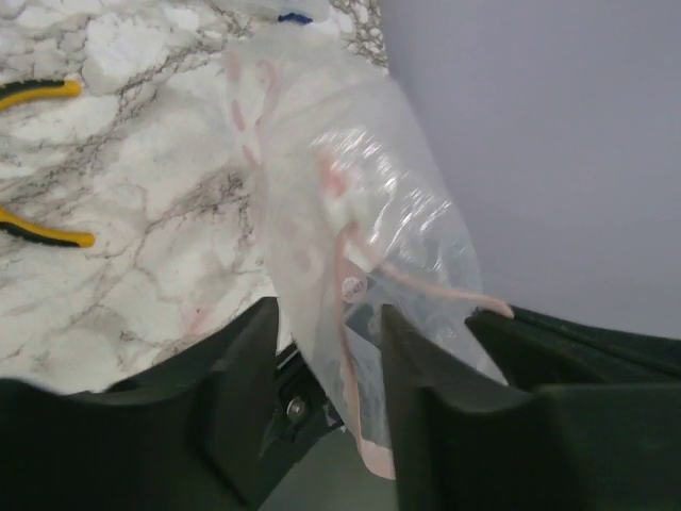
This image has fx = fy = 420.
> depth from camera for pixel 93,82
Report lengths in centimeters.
approximately 30.3 centimeters
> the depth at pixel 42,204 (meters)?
approximately 0.285 meters
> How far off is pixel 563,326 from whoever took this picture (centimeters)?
approximately 16.7 centimeters
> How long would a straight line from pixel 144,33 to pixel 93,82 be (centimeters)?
approximately 6.1 centimeters
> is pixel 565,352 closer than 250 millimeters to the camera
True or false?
true
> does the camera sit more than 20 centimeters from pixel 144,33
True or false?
true
